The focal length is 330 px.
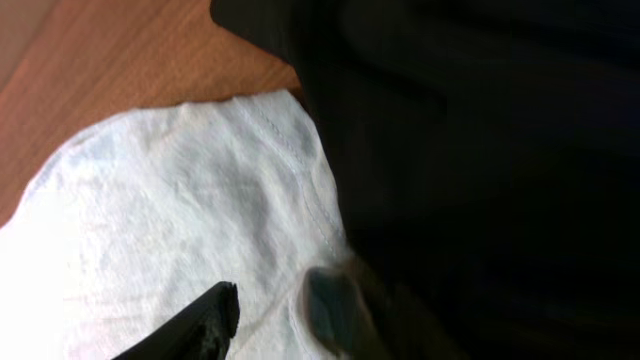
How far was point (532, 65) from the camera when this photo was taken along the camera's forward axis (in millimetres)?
94

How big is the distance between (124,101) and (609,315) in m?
0.25

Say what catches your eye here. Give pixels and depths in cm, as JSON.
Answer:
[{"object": "shirt", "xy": [180, 209], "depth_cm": 17.1}, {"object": "black T-shirt", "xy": [480, 150], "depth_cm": 10.3}]

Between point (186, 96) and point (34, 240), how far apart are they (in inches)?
6.95

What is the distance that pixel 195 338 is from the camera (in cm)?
6.7

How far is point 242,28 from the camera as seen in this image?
0.15 metres

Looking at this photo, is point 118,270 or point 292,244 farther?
point 118,270

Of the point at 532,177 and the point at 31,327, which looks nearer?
the point at 532,177

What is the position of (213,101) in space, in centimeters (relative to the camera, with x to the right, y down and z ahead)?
(-5.5, -4.1, 17.1)

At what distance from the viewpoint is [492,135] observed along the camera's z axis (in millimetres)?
102

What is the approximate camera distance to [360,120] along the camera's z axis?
11.5 cm

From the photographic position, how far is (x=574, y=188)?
9.2 cm

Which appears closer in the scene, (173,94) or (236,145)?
(236,145)

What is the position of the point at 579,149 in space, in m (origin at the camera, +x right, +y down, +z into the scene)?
(0.075, -0.008, 0.091)

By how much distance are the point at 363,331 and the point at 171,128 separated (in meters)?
0.13

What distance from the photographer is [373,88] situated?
115 millimetres

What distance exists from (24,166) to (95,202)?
110 mm

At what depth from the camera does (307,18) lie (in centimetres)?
11.9
